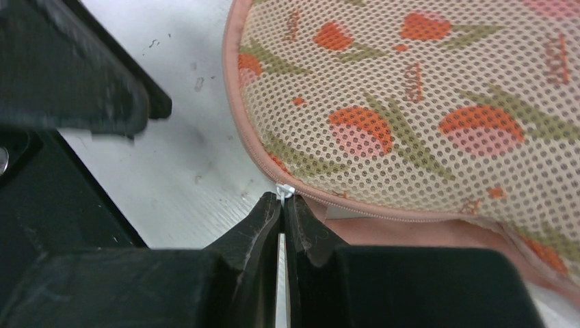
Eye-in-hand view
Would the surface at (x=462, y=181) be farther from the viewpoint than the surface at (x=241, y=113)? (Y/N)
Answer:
N.
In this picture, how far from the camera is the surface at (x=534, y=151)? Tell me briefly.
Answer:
Roughly 11.6 centimetres.
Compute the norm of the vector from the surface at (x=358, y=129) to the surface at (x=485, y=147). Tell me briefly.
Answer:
About 5.1 centimetres apart.
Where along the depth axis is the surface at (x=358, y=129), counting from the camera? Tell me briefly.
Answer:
13.1 centimetres or so.
